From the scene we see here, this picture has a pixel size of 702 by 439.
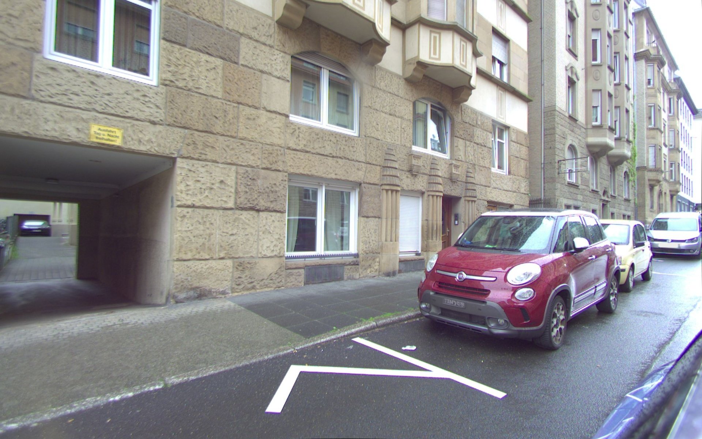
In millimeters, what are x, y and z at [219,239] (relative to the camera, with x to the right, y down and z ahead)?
(-2206, 400, 6314)

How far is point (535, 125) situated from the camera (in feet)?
57.0

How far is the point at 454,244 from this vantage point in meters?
5.35

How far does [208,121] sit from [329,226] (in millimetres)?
3700

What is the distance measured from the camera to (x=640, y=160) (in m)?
29.7

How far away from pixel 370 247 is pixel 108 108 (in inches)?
224

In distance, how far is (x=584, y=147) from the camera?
1892cm

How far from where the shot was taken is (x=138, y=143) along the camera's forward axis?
5508 millimetres

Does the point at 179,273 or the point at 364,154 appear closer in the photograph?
the point at 179,273

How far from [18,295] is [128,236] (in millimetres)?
3169

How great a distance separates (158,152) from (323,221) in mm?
3505

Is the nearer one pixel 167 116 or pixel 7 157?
pixel 167 116

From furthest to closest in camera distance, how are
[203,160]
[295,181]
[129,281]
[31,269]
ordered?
[31,269] → [129,281] → [295,181] → [203,160]

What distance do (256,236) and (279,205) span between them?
0.76m

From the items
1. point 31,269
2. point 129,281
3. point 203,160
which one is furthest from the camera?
point 31,269

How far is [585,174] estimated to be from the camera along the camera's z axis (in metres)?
18.9

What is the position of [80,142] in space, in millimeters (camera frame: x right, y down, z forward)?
(-3690, -970, 5046)

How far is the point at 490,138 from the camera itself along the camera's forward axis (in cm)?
1251

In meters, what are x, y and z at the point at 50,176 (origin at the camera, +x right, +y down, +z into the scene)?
(-7.09, -0.89, 8.70)

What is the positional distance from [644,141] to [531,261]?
34.1m

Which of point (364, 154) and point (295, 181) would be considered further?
point (364, 154)

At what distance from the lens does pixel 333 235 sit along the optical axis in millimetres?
8766

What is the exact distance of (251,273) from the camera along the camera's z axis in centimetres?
667
